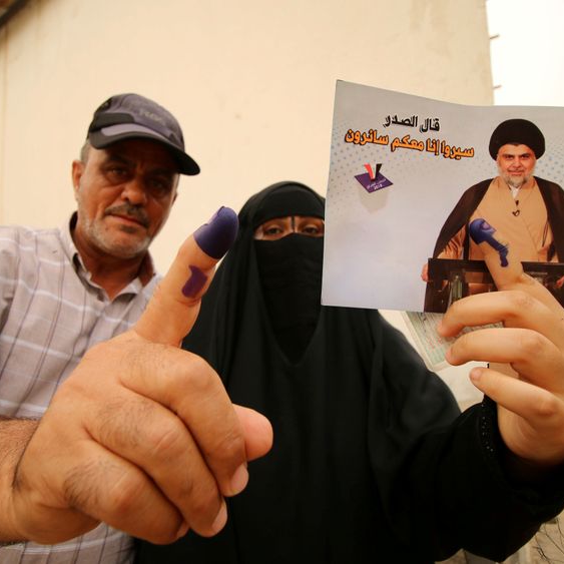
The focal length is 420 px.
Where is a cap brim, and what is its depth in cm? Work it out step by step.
Position in the image: (142, 133)
Edges: (91, 131), (199, 167)
Size in pixels = √((199 - 91)² + (167 - 131)²) = 114 px
Physical size ≈ 19.3 cm
Distance from the camera = focal length × physical size / size in pixels = 420 × 19.3 / 114 = 71.1 cm
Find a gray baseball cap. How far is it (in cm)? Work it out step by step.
Position in the image: (139, 126)
Edges: (96, 110), (200, 169)
Size in pixels = √((200 - 96)² + (169 - 110)²) = 120 px
Physical size ≈ 21.0 cm
Distance from the camera = focal length × physical size / size in pixels = 420 × 21.0 / 120 = 73.5 cm
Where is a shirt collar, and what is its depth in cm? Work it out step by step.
Position in the image: (86, 275)
Edges: (60, 239), (145, 285)
Size in pixels = √((145 - 60)² + (285 - 239)²) = 97 px
Physical size ≈ 16.6 cm
Distance from the camera = focal length × physical size / size in pixels = 420 × 16.6 / 97 = 71.9 cm
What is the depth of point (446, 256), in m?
0.417
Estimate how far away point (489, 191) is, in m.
0.409
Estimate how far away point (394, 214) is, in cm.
41.2
